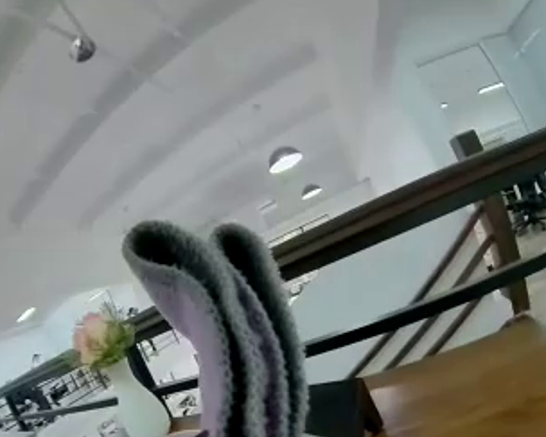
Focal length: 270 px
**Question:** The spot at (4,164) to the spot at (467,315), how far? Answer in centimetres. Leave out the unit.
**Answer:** 568.4

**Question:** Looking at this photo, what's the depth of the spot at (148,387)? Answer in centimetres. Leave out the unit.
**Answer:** 67.9

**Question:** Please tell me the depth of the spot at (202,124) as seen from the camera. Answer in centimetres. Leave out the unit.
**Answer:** 493.3

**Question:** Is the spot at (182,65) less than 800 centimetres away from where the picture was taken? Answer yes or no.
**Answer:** Yes

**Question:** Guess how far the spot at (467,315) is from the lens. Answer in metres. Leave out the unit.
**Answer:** 1.677

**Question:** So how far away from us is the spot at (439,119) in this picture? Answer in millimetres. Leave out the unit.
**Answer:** 3052

